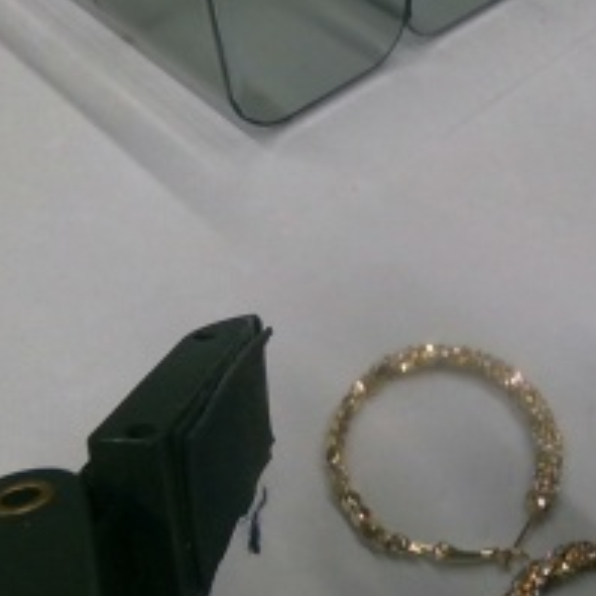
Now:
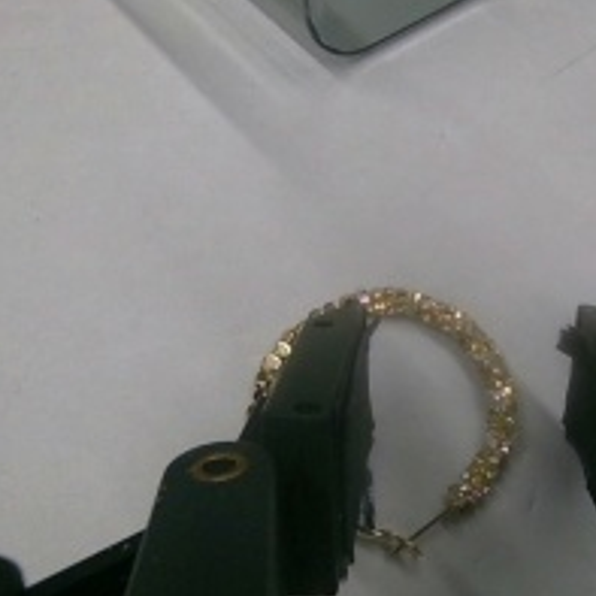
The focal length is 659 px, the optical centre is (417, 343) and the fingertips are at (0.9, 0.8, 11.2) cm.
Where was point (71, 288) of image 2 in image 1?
[28, 343]
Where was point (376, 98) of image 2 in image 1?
[297, 161]
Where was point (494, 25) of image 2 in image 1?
[398, 92]
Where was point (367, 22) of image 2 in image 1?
[285, 96]
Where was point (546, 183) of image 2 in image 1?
[449, 223]
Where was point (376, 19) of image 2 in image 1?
[293, 93]
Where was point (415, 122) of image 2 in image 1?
[333, 179]
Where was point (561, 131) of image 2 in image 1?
[460, 179]
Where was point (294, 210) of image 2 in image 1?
[229, 261]
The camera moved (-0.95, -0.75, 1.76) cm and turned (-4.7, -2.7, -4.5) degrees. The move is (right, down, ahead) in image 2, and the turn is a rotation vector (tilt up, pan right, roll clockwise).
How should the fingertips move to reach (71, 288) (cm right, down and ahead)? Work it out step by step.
Match in image 1: (28, 343)
Lens distortion: small
Without the rotation = (28, 343) rotated by (4.7, 2.7, 4.5) degrees = (70, 261)
Shift in y = 261 - 288 = -27 px
Pixels from centre = 261 - 343 = -82 px
Depth = (focal length * move down - pixels from centre * move ahead) / shift = (659 * (-0.75) - (-82) * 1.76) / (-27) = (-494.25 - (-144.32)) / (-27) = -349.93 / (-27) = 13.0 cm
Right of the camera = (x - centre x) * depth / focal length = (71 - 417) * 13.0 / 659 = -6.8 cm
Down from the camera = (y - centre y) * depth / focal length = (288 - 343) * 13.0 / 659 = -1.1 cm
Offset = (right, down, depth) - fingertips = (-6.8, -1.1, 13.0) - (0.9, 0.8, 11.2) = (-7.7, -1.9, 1.8) cm
Would closing now pinch that exact spot? no
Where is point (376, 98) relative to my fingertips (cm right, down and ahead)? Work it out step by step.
Match in image 1: (297, 161)
Lens distortion: small
Without the rotation = (297, 161) rotated by (4.7, 2.7, 4.5) degrees = (343, 95)
Shift in x = 343 - 376 = -33 px
Pixels from centre = 343 - 417 = -74 px
Depth = (focal length * move right - pixels from centre * move ahead) / shift = (659 * (-0.95) - (-74) * 1.76) / (-33) = (-626.05 - (-130.24)) / (-33) = -495.81 / (-33) = 15.0 cm
Right of the camera = (x - centre x) * depth / focal length = (376 - 417) * 15.0 / 659 = -0.9 cm
Down from the camera = (y - centre y) * depth / focal length = (98 - 343) * 15.0 / 659 = -5.6 cm
Offset = (right, down, depth) - fingertips = (-0.9, -5.6, 15.0) - (0.9, 0.8, 11.2) = (-1.8, -6.4, 3.8) cm
Would closing now pinch that exact spot? no
